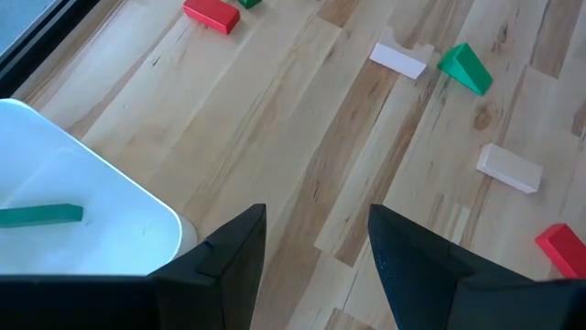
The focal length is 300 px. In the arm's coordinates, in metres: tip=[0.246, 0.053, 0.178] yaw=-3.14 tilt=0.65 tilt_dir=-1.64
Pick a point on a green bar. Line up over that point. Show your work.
Green bar: at (38, 215)
Where the gripper would land: (296, 244)
Error right in the picture ≈ -0.236 m
Error up in the picture ≈ 0.022 m
Picture right, in the arm's axes = (cos(yaw), sin(yaw)) = (cos(-3.14), sin(-3.14)) = (-1.000, -0.002)
Picture up, in the arm's axes = (-sin(yaw), cos(yaw)) = (0.002, -1.000)
Move = error right × picture right + error up × picture up = -0.236 × (-1.000, -0.002) + 0.022 × (0.002, -1.000) = (0.236, -0.022) m
Goal = tip + move = (0.246, 0.053) + (0.236, -0.022) = (0.482, 0.031) m
Length of the move = √(0.236² + (-0.022)²) = 0.237 m
Already lined up (within 0.02 m)? 0.237 ≥ 0.02, so no
